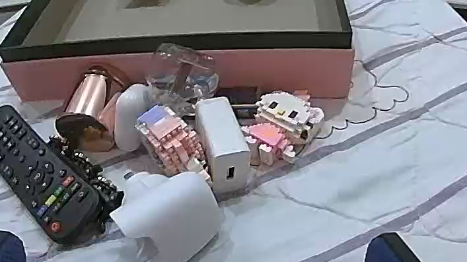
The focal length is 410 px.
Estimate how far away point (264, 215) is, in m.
0.242
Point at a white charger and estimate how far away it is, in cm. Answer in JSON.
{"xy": [224, 144], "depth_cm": 24.1}
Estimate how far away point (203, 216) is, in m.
0.219
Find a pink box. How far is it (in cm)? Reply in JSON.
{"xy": [42, 78], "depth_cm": 32.5}
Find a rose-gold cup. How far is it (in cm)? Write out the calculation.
Location: (88, 105)
Edge pixels: (81, 149), (98, 66)
Apparent span = √((98 − 81)² + (149 − 66)²) = 85 px
Real span ≈ 6.4 cm
Distance = focal length × real span / apparent span = 410 × 6.4 / 85 = 30.9 cm
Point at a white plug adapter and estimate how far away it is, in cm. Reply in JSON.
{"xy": [171, 220], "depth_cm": 20.7}
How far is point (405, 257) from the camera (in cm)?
8.9
